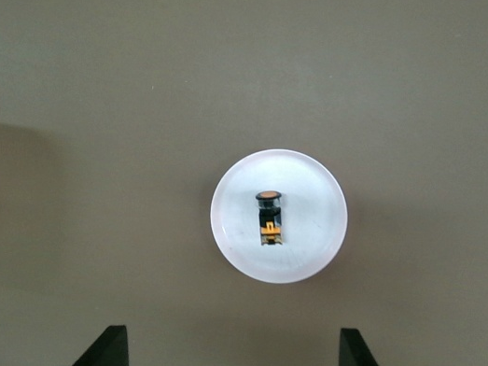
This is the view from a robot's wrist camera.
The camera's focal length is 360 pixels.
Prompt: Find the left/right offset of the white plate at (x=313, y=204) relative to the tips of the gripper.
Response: 8.5 cm to the right or so.

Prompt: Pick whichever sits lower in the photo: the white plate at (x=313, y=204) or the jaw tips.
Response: In the photo, the jaw tips appear lower than the white plate at (x=313, y=204).

